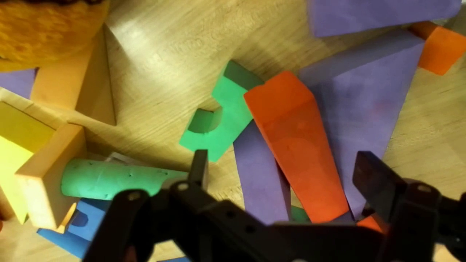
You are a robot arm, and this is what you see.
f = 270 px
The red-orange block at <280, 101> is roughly 4cm across.
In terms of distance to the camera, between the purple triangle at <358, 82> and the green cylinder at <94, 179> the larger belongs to the green cylinder.
